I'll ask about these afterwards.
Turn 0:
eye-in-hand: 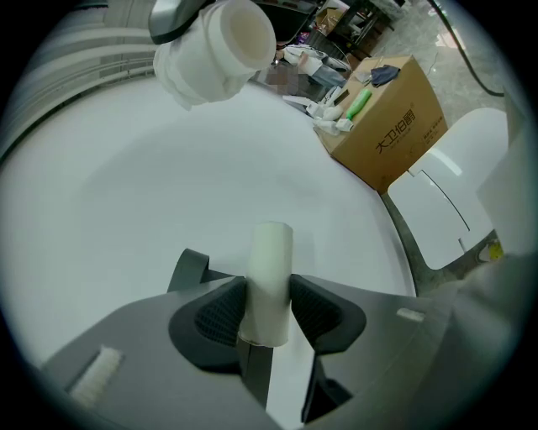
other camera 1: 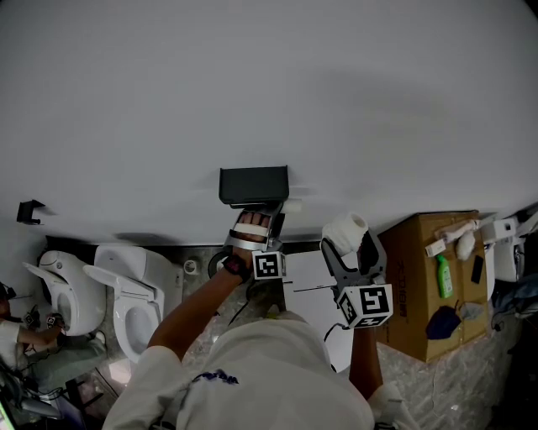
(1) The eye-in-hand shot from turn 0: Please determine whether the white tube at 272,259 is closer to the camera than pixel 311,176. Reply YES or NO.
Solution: YES
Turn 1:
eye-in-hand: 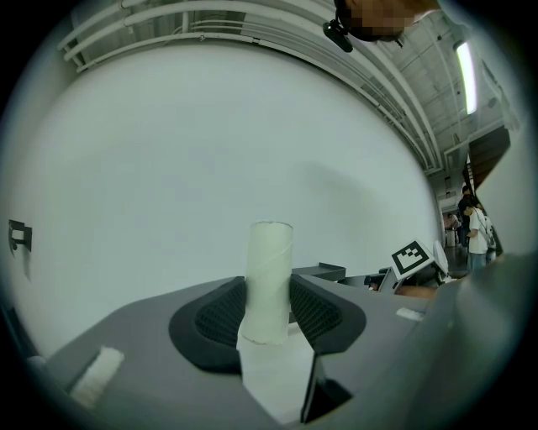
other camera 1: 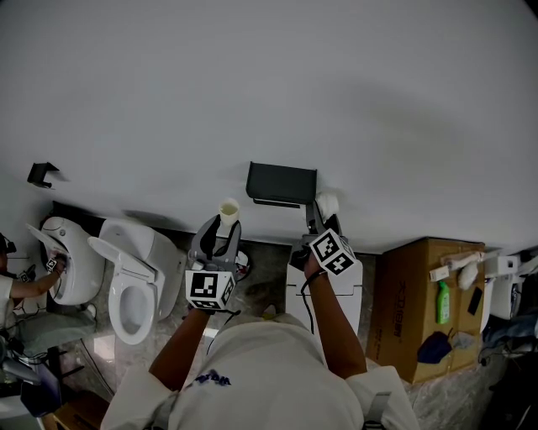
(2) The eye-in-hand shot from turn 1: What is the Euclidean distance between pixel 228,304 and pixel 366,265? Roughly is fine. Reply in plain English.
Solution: Straight-line distance, pixel 228,304 to pixel 366,265: 48 centimeters.
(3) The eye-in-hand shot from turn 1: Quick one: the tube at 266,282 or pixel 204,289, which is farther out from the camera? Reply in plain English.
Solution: Comparing pixel 204,289 with the tube at 266,282, the object at greater depth is the tube at 266,282.
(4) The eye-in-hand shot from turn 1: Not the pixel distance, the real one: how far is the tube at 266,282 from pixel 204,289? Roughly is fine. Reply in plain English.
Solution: Straight-line distance, the tube at 266,282 to pixel 204,289: 5 centimeters.
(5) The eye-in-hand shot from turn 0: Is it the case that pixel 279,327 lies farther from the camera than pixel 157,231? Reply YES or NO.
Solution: NO
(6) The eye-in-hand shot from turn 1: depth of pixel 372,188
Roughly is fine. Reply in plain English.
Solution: Along the camera's viewing axis, pixel 372,188 is 45 centimeters out.
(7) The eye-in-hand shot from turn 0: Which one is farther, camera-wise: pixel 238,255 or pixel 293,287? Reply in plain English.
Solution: Out of pixel 238,255 and pixel 293,287, the one further from the camera is pixel 238,255.
